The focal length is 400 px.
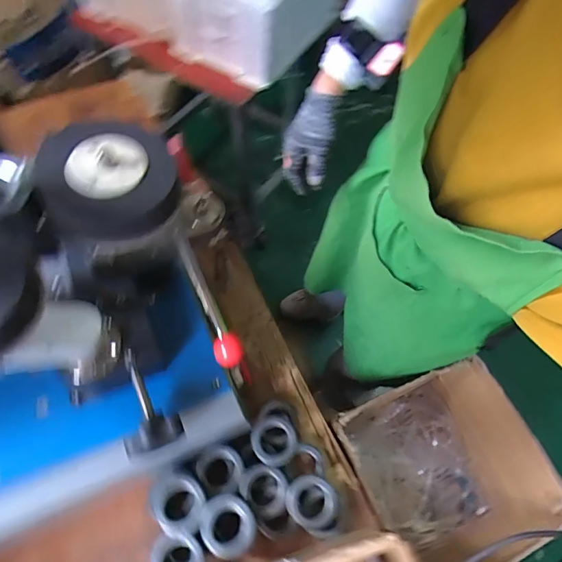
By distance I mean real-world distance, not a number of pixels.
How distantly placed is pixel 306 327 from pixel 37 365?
1.055 m

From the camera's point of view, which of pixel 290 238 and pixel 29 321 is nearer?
pixel 29 321

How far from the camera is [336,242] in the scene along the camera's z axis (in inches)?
30.12

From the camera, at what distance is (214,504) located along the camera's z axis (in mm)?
545

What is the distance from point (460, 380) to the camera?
0.839 metres

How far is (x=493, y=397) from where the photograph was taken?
0.762 m

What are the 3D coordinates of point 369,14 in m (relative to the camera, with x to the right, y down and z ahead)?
(0.105, -0.316, 0.476)

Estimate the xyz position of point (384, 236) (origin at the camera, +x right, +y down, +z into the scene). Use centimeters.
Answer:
(13.5, -5.8, 52.2)

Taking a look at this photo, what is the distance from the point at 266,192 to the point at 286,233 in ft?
0.632

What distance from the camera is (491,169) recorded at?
26.5 cm

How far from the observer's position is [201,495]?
548 millimetres

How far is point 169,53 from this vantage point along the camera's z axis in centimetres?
103.3

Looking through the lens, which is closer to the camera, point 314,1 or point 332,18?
point 314,1

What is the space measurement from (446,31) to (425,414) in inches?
32.27

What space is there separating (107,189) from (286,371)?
46.6cm

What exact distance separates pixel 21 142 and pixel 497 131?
4.001 feet

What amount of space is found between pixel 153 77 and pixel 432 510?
1724mm

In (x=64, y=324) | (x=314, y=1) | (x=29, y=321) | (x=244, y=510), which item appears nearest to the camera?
(x=29, y=321)

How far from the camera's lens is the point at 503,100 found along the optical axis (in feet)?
0.787

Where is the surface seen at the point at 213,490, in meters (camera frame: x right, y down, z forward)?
(-0.097, 0.302, 0.579)

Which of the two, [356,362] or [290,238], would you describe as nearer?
[356,362]

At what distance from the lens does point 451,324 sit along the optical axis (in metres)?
0.539

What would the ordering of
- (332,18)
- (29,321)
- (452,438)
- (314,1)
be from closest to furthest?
1. (29,321)
2. (452,438)
3. (314,1)
4. (332,18)
